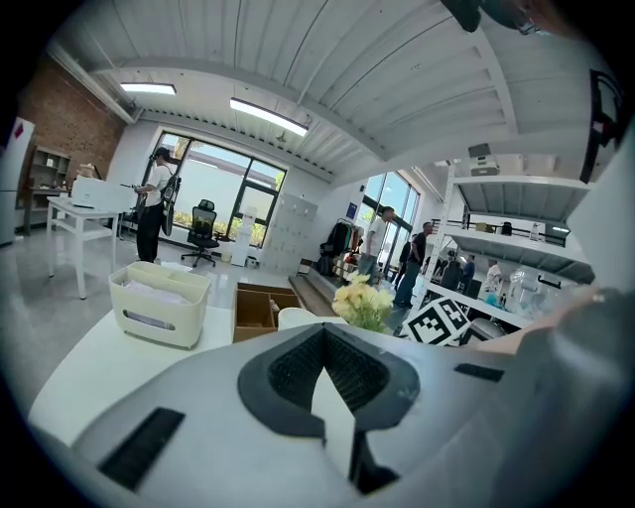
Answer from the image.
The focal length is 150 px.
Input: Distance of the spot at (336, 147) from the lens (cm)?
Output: roughly 257.5 cm
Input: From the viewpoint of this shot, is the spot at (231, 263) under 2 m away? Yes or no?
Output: no
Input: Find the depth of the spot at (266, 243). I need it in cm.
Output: roughly 317.1 cm
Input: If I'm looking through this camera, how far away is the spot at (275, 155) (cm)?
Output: roughly 313.1 cm
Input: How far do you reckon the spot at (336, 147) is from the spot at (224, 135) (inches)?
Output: roughly 100.5 in
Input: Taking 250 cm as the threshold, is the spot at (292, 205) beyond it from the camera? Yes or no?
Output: yes
